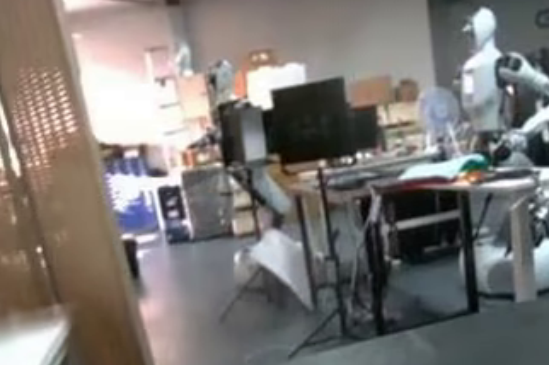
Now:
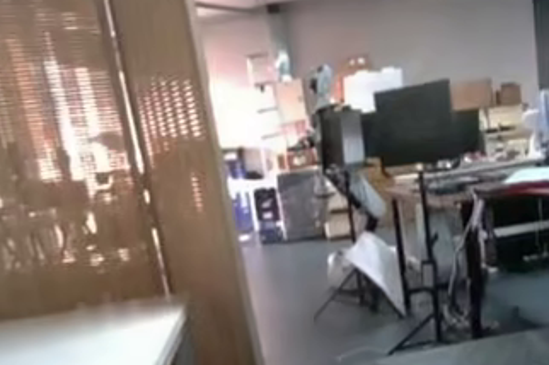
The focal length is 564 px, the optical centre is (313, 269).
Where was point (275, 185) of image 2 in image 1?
[179, 182]
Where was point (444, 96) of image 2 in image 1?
[339, 93]
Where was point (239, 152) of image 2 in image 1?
[141, 149]
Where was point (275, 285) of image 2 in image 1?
[181, 285]
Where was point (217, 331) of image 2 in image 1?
[105, 341]
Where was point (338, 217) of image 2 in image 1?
[243, 214]
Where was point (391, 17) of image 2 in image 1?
[291, 13]
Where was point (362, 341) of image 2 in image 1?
[270, 340]
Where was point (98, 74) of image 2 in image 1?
out of view
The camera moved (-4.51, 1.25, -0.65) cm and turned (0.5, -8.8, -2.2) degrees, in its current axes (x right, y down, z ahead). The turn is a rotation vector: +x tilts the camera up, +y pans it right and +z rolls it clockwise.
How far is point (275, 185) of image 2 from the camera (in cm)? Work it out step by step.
In image 1: (179, 182)
Lens distortion: small
With the camera's turn undone = (179, 182) rotated by (-0.5, 8.8, 2.2) degrees = (271, 186)
Shift in x = 271 − 275 = -4 px, too small to triangulate
Depth by eye ≈ 591.7 cm
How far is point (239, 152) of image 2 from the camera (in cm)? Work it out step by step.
In image 1: (141, 149)
Lens distortion: small
With the camera's turn undone = (141, 149) rotated by (-0.5, 8.8, 2.2) degrees = (237, 153)
Shift in x = 237 − 239 = -2 px, too small to triangulate
Depth by eye ≈ 576.7 cm
